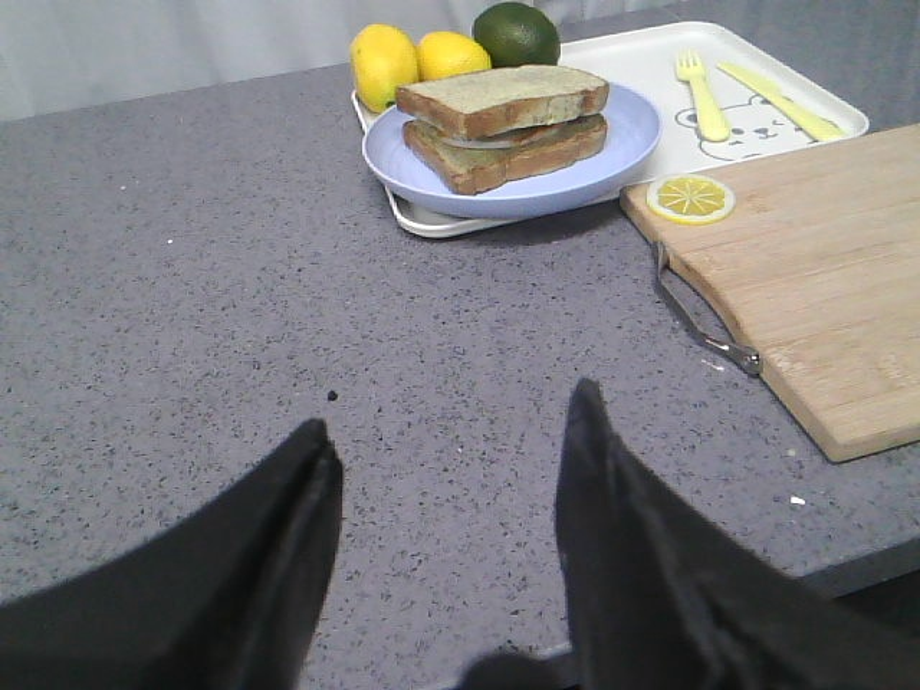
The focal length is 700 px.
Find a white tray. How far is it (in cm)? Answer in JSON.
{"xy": [634, 58], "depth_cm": 69.7}
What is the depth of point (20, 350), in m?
0.443
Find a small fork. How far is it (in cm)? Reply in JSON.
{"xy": [692, 71], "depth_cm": 65.2}
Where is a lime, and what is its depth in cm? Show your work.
Position in the image: (515, 32)
Endpoints: (473, 36), (557, 31)
Apparent span = √((557 − 473)² + (36 − 31)²) = 84 px
True span ≈ 7.6 cm
Distance = focal length × true span / apparent span = 700 × 7.6 / 84 = 63.3 cm
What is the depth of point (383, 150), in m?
0.547
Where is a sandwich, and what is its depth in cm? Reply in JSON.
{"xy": [490, 128], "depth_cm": 47.1}
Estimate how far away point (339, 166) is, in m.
0.588
